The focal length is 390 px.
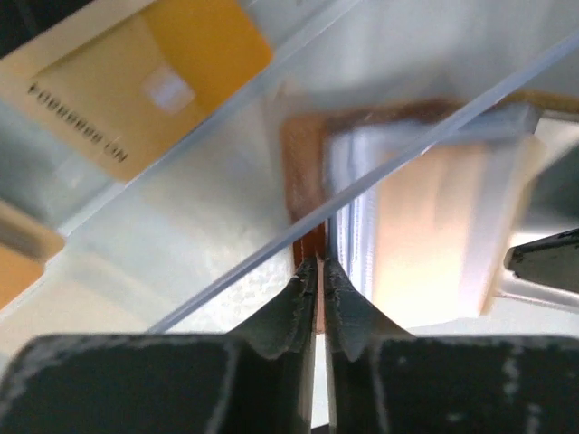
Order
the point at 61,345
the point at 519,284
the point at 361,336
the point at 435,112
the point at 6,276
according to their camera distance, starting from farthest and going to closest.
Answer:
the point at 519,284
the point at 435,112
the point at 6,276
the point at 361,336
the point at 61,345

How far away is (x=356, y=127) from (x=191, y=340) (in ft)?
0.320

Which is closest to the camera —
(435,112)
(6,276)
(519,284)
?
(6,276)

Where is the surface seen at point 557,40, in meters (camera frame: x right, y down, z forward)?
(0.088, -0.058, 0.119)

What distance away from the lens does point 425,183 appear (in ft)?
0.429

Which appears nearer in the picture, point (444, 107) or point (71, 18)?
point (71, 18)

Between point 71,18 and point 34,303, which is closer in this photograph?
point 71,18

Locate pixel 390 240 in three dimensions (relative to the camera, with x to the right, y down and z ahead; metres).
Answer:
(0.038, 0.009, 0.143)

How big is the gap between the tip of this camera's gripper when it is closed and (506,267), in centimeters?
7.8

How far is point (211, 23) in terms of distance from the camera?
90 mm

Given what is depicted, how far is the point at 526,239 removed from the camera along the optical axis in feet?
0.507

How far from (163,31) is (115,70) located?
1.4 centimetres

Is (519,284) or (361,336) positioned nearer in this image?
(361,336)

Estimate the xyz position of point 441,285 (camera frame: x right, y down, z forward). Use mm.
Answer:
(63, 28, 157)

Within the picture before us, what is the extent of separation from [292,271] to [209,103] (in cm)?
7.3

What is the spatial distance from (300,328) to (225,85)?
6.3cm

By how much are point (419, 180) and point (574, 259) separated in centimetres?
6.5

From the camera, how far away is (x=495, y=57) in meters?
0.118

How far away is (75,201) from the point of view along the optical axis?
117 mm

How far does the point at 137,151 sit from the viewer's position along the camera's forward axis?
0.106 m

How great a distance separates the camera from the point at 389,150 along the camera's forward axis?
0.404ft

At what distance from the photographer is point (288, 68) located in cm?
10.7

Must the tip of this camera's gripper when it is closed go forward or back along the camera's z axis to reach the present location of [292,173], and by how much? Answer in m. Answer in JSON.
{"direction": "back", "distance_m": 0.022}

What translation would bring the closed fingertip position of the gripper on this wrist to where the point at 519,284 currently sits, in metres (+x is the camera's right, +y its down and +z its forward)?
(0.092, 0.011, 0.017)

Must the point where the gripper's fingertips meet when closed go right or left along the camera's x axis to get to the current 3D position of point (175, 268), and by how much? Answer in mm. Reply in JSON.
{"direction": "left", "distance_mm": 51}

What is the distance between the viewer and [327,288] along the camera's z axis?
0.109m

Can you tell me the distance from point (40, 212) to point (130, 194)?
0.080 feet
